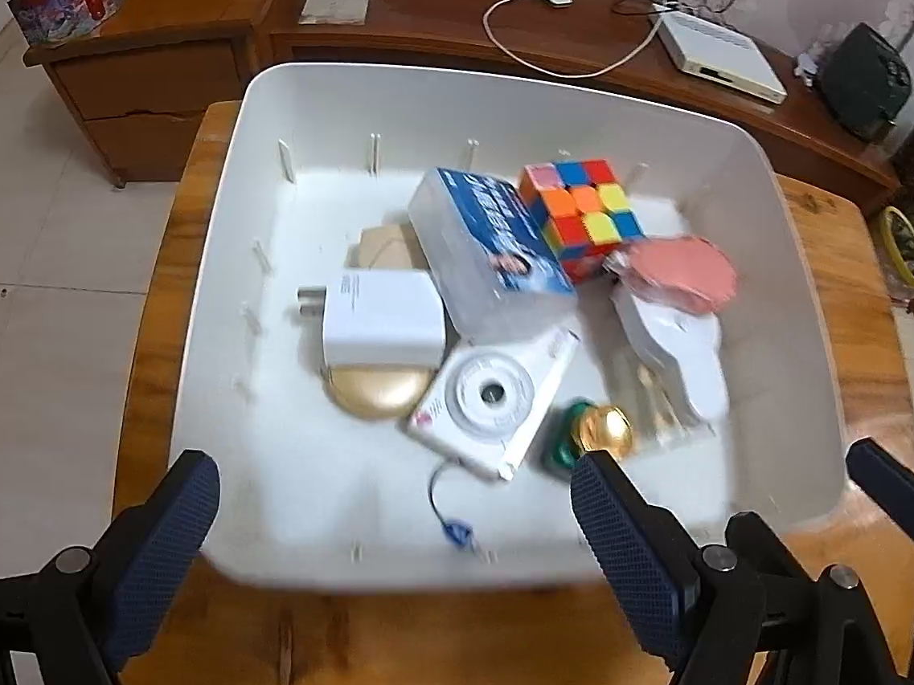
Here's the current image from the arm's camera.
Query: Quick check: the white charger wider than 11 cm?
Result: No.
